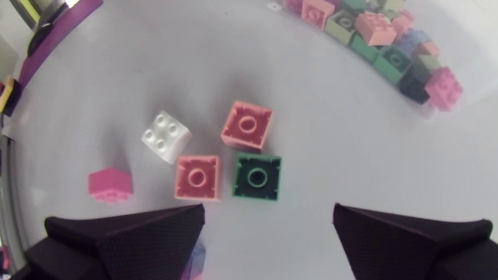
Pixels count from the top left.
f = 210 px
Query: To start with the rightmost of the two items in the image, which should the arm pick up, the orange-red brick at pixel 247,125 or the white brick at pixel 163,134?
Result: the orange-red brick
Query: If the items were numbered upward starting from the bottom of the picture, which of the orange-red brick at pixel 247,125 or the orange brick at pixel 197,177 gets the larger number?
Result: the orange-red brick
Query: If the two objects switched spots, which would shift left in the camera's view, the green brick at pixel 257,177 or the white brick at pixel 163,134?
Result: the green brick
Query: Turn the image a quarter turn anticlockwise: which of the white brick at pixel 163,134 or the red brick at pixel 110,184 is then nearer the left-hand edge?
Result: the white brick
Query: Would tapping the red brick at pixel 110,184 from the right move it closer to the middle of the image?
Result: no
